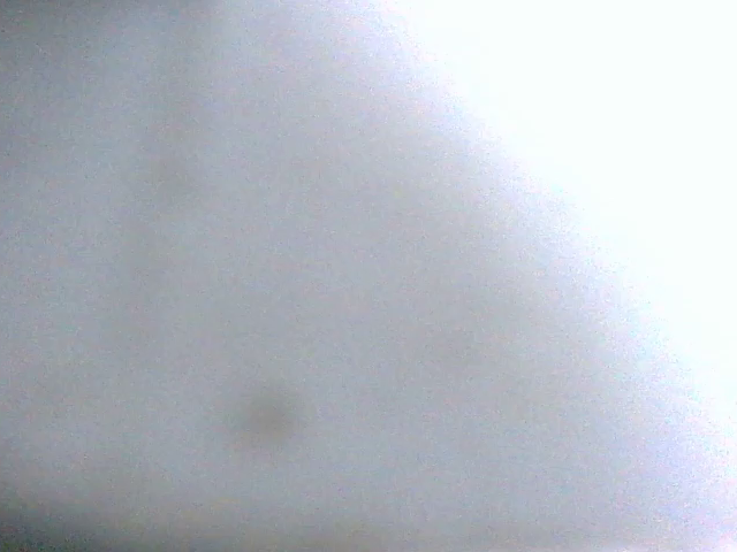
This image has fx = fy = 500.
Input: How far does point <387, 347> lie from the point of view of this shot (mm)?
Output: 21 mm
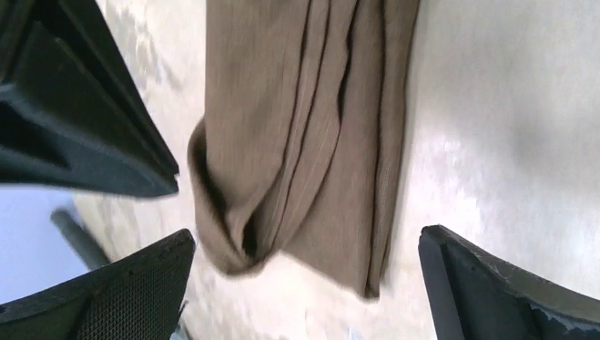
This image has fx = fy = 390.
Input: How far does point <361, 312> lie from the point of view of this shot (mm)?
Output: 263 mm
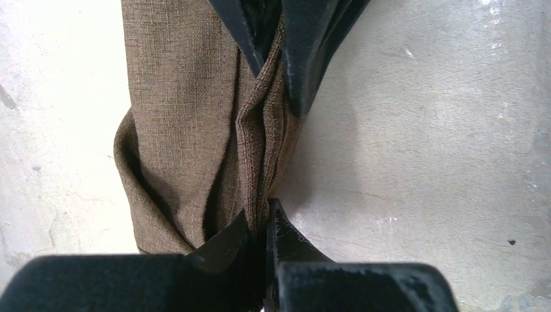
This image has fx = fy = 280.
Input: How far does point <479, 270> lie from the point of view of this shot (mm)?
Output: 144 mm
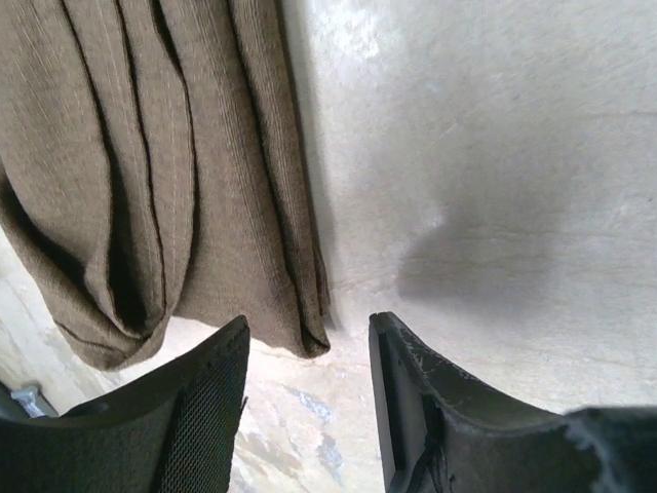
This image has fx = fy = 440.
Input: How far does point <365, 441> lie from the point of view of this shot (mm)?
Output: 212 mm
